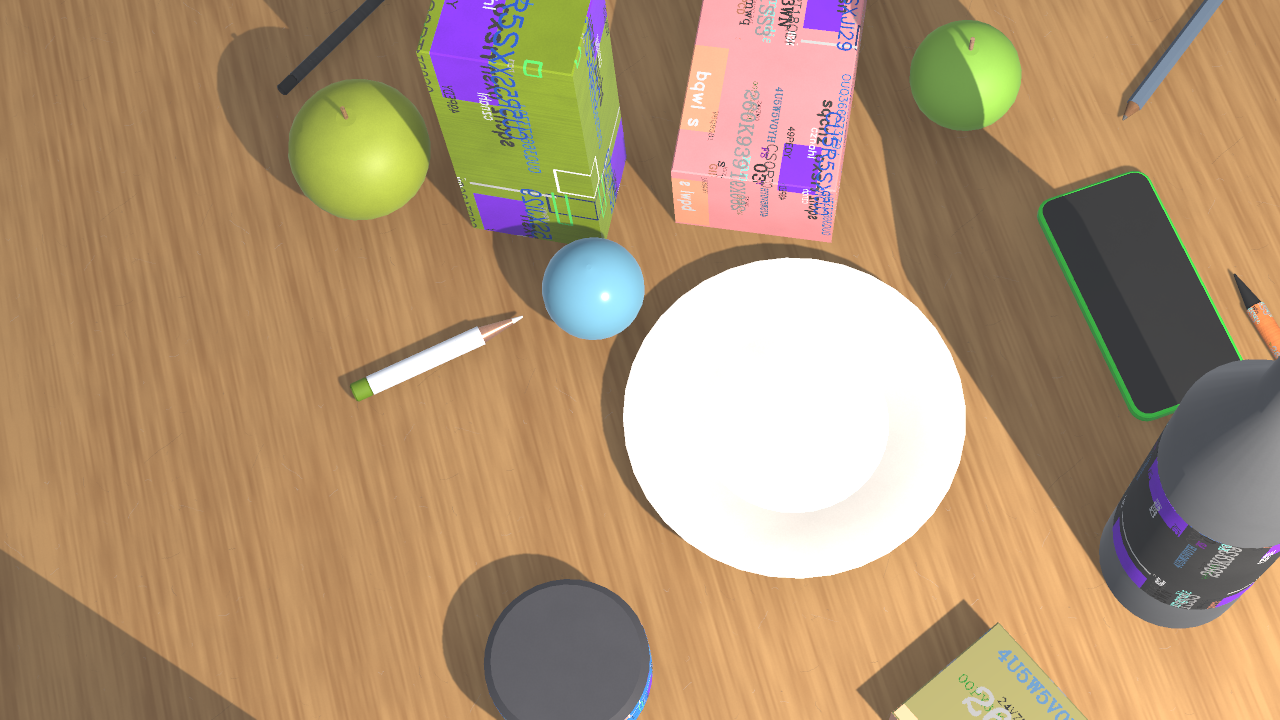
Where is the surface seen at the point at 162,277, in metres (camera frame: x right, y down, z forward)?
(-0.278, -0.048, 1.053)

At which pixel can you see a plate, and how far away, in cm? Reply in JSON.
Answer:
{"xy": [794, 418], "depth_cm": 99.4}

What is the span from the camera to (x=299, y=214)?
1.06 m

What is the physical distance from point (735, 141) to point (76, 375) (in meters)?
0.40

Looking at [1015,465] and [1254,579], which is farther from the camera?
[1015,465]

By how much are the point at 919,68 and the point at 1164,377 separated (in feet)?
0.72

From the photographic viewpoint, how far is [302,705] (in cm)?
95.4

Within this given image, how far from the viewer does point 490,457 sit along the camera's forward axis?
100.0cm

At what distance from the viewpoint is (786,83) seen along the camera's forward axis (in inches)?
39.50

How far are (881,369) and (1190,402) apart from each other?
239 millimetres

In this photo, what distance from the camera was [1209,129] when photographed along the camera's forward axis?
1049mm

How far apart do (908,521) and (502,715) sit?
0.23m

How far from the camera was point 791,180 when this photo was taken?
0.98 m

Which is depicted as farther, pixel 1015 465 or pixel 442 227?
pixel 442 227

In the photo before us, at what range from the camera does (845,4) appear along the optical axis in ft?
3.35

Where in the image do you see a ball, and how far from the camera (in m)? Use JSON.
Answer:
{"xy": [593, 288], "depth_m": 0.975}

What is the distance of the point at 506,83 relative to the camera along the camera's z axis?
2.902ft

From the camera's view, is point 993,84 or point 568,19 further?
point 993,84

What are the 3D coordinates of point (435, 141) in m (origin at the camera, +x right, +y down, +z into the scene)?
(-0.121, -0.130, 1.077)
